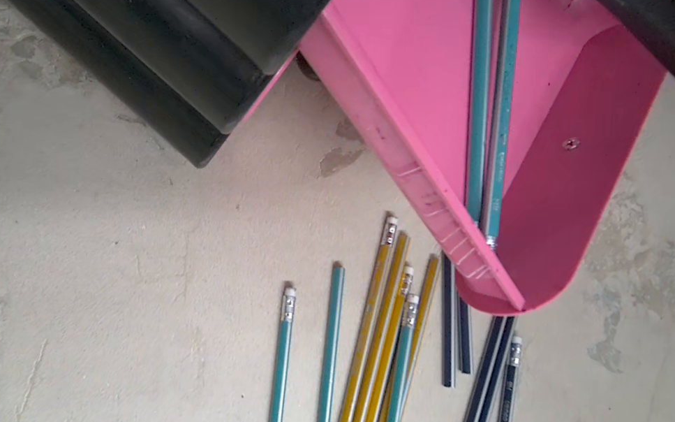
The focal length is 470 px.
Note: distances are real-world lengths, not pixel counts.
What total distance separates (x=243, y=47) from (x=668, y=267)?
16.13 inches

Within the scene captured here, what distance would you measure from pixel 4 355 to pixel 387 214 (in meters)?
0.239

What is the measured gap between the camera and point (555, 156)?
24.9cm

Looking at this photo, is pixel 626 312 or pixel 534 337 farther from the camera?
pixel 626 312

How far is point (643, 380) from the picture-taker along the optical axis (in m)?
0.397

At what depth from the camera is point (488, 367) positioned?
1.092 ft

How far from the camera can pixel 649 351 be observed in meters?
0.404

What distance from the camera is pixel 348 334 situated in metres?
0.298

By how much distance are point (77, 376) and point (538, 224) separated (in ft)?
0.774

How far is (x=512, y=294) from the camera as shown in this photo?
0.668 ft

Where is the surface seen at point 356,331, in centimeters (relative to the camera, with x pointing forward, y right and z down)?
(30.0, 0.9, 7.1)

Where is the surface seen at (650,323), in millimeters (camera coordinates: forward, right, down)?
(409, 229, 81)

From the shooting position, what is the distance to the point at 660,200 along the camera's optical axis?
1.426ft

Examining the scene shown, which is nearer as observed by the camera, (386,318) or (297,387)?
(297,387)

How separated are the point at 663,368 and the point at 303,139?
1.053ft

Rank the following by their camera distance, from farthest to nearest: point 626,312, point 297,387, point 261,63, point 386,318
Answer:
point 626,312 > point 386,318 > point 297,387 > point 261,63

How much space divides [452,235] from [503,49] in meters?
0.087

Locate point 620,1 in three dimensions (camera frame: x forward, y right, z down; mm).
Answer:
(196, 98, -70)

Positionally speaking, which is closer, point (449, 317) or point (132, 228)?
point (132, 228)

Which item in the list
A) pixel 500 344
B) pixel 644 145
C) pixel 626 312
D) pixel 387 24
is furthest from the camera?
pixel 644 145

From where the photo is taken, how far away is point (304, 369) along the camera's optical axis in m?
0.281

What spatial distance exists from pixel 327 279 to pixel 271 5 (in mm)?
195

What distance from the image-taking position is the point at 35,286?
0.726 ft
